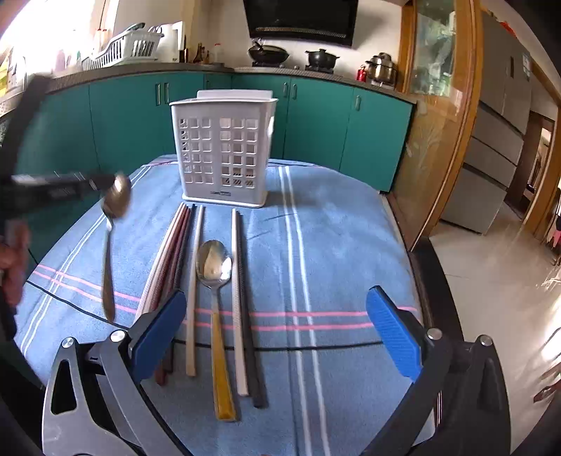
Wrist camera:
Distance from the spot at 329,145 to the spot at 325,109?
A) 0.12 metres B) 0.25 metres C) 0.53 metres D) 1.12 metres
B) 0.25 metres
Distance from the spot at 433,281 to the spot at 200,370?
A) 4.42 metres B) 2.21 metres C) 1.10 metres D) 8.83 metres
C) 1.10 metres
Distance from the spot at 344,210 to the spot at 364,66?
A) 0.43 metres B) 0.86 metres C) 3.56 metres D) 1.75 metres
D) 1.75 metres
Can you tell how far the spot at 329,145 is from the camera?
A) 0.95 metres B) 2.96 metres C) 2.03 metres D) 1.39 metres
D) 1.39 metres
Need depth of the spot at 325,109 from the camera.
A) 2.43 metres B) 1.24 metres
B) 1.24 metres
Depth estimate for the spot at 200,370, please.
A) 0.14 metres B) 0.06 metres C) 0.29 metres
A) 0.14 metres
